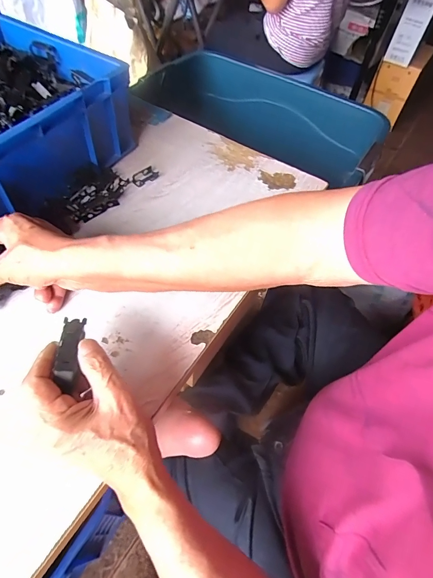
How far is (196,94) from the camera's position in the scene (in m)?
0.98

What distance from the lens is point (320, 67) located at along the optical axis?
151.7 cm

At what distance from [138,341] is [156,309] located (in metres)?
0.04

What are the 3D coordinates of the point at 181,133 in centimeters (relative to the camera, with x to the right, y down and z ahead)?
(-6.3, -27.5, 62.3)

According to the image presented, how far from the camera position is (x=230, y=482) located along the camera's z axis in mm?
485

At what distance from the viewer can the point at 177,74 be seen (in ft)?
3.07

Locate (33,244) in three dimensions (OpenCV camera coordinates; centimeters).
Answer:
(-17.1, -4.1, 32.8)

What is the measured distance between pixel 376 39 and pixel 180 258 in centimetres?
216.4

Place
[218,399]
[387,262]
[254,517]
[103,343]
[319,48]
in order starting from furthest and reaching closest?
[319,48], [218,399], [254,517], [103,343], [387,262]

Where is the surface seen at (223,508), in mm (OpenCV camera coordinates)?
(10, 294, 470)

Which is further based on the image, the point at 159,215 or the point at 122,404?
the point at 159,215

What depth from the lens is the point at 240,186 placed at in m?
0.56

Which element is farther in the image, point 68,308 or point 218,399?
point 218,399

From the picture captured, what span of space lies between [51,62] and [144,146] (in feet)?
0.58

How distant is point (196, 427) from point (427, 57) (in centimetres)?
226.2

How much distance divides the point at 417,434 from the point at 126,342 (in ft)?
0.93

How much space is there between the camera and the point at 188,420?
518mm

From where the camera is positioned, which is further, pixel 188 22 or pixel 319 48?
pixel 188 22

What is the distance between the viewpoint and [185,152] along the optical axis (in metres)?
0.59

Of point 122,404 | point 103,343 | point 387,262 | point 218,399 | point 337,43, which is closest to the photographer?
point 387,262

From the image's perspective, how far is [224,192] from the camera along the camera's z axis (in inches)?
21.56

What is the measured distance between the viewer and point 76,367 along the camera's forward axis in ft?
0.98

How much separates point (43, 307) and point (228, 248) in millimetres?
236
